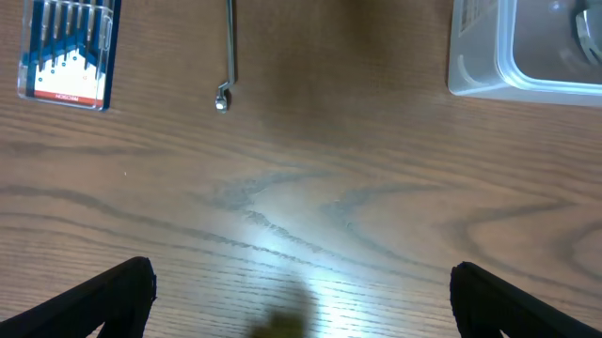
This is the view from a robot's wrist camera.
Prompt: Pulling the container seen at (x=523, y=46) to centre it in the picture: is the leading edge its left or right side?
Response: left

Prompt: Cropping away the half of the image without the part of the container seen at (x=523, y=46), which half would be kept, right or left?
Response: right

